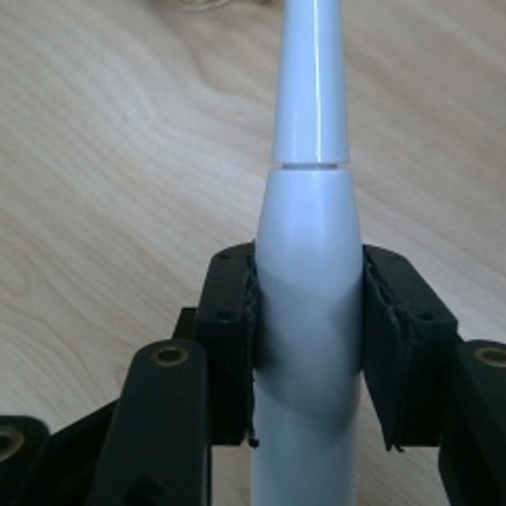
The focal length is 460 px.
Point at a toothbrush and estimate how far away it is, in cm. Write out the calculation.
Pixel: (308, 258)
Edges: (255, 252), (361, 254)
Size in pixels = √((361 − 255)² + (254 − 252)²) = 106 px
Real size ≈ 2.1 cm
Distance = focal length × real size ÷ size in pixels = 460 × 2.1 ÷ 106 = 9.1 cm
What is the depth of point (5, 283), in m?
0.196
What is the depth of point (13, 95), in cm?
21.2
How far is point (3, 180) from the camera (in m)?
0.205
